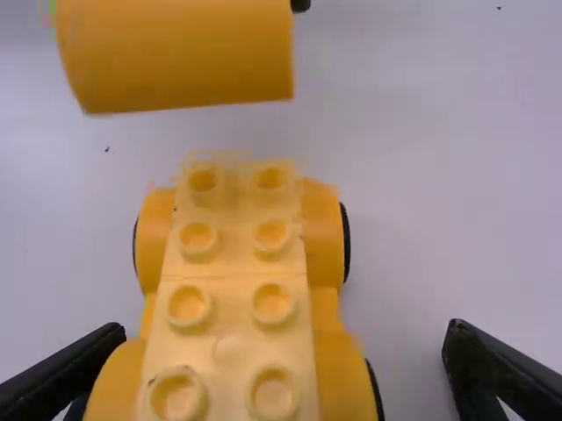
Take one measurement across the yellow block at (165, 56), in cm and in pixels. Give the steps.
True size ~ 3.2 cm
Edges: (61, 56), (291, 56)
Size in pixels = 291 - 61 = 230 px
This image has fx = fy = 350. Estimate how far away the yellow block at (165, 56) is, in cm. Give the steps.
Depth = focal length * true size / size in pixels = 350 * 3.2 / 230 = 4.9 cm
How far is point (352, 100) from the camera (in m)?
0.181
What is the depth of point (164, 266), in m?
0.075
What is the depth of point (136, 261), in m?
0.089
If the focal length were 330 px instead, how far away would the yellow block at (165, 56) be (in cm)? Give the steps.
Depth = focal length * true size / size in pixels = 330 * 3.2 / 230 = 4.6 cm
